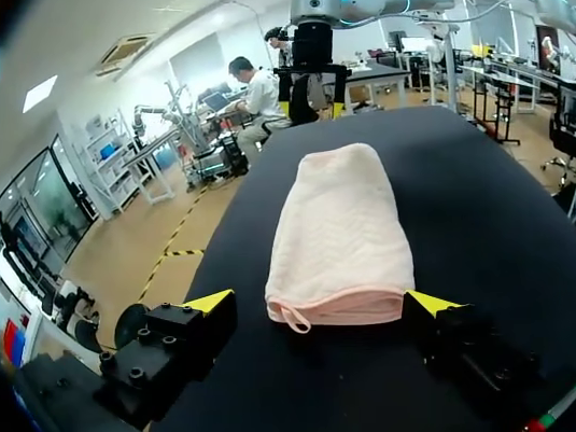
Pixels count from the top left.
Of the towel @ [341, 232] and the spot at [130, 127], the one sitting further away is the spot at [130, 127].
The distance from the spot at [399, 382] to the spot at [244, 141] is 218.7 cm.
Checking the spot at [399, 382] against the spot at [156, 263], the farther from the camera turns out to be the spot at [156, 263].
In camera coordinates, the spot at [340, 385] has a depth of 17.9 cm.
The camera is separated from the spot at [288, 79] by 38.0 cm.
